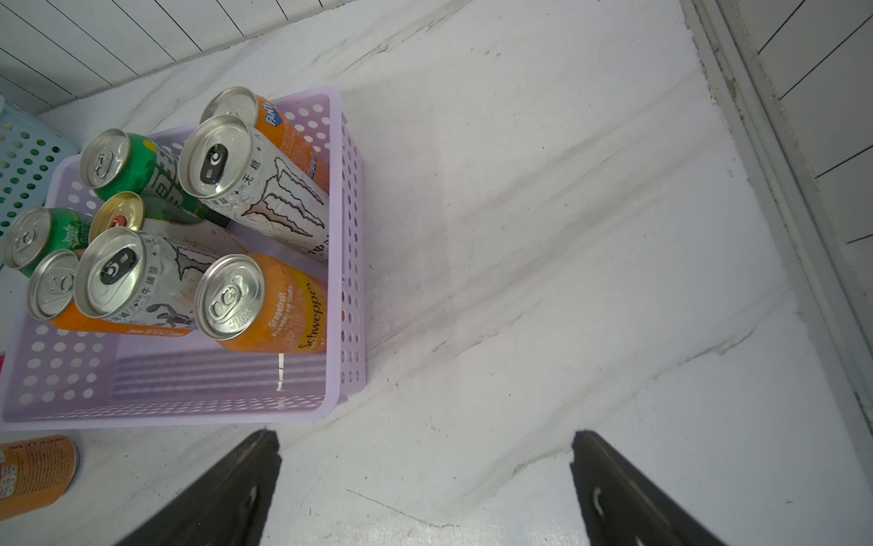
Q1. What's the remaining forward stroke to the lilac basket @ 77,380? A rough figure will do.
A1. Approximately 17 cm.

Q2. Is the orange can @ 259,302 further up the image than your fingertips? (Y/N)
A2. Y.

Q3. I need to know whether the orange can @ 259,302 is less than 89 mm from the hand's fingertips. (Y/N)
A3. N

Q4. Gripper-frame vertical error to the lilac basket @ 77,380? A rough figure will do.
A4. Go 15 cm down.

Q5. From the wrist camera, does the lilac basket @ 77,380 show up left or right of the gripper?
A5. Left, I think.

